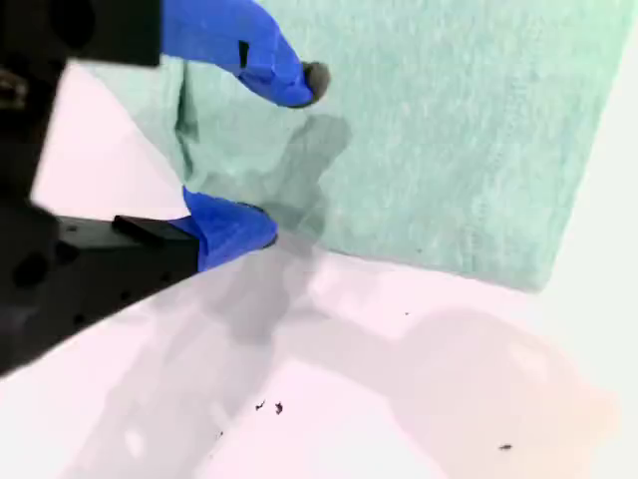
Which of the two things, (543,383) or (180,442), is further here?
(180,442)

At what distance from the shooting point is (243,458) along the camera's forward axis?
0.156m

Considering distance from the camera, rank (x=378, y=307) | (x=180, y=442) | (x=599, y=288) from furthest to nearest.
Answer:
(x=180, y=442) > (x=378, y=307) > (x=599, y=288)

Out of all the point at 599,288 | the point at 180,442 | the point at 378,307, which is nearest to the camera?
the point at 599,288

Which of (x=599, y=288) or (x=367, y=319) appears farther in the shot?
(x=367, y=319)

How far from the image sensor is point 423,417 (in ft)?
0.421

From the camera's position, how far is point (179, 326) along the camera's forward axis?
179 mm

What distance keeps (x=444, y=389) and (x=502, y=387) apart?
0.054 feet

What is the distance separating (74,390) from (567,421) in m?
0.204

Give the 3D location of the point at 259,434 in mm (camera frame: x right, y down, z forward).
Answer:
(-29, 79, 155)

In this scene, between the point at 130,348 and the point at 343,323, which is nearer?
the point at 343,323

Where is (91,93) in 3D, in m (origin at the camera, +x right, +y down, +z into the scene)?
(-0.126, -0.077, 0.222)

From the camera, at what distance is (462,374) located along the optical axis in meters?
0.125

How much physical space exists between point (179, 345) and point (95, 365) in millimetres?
53

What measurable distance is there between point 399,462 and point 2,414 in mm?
217

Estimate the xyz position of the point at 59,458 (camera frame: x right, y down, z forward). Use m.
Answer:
(-0.130, 0.115, 0.203)

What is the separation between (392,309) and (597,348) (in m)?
0.055

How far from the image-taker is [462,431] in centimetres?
12.3

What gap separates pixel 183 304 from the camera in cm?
18.0

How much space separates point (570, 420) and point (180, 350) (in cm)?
14.0

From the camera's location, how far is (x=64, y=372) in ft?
0.685

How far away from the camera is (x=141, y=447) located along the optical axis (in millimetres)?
179

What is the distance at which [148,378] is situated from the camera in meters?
0.184
